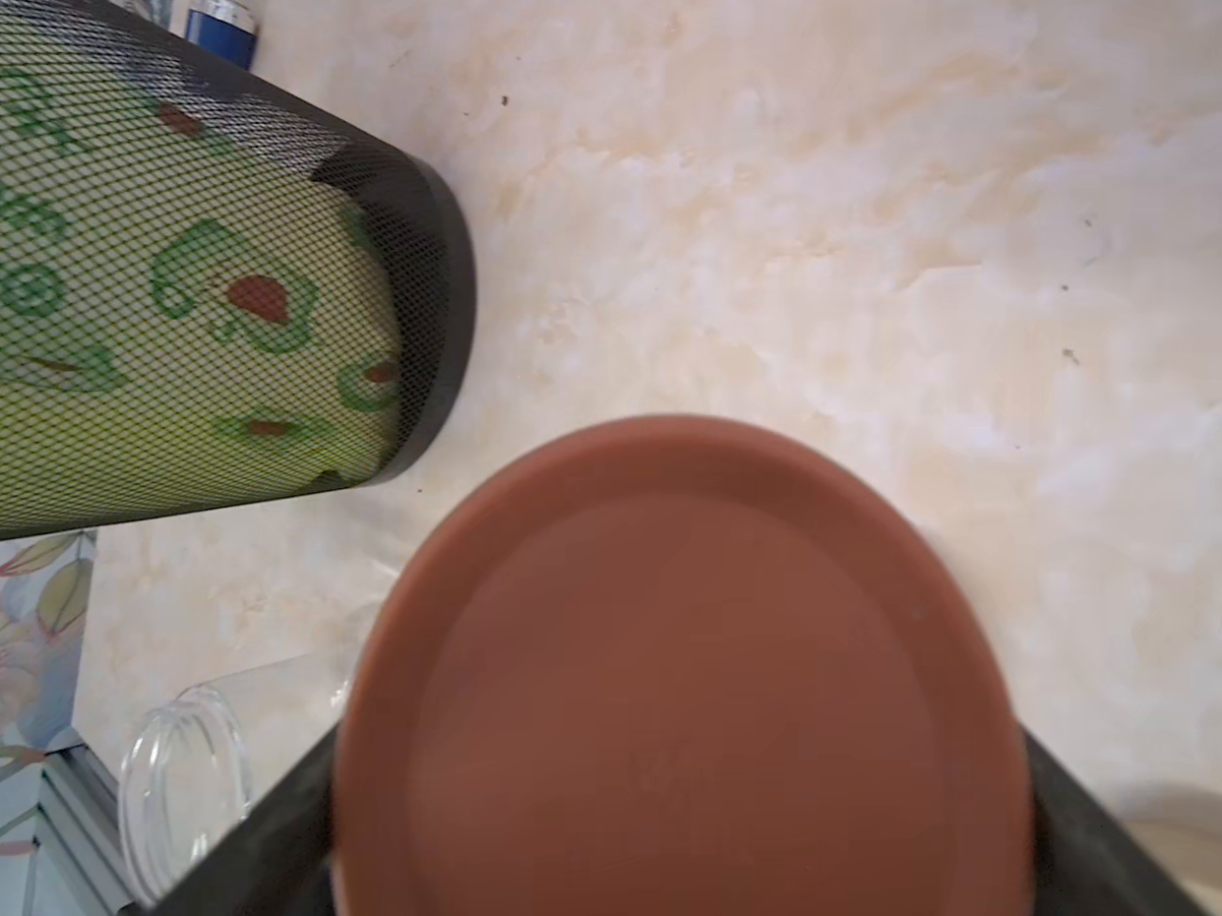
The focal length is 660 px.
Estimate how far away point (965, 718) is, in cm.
7.4
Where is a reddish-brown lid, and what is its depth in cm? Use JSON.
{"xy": [686, 714], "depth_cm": 7.6}
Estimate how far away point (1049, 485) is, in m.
0.20
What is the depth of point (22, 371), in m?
0.20
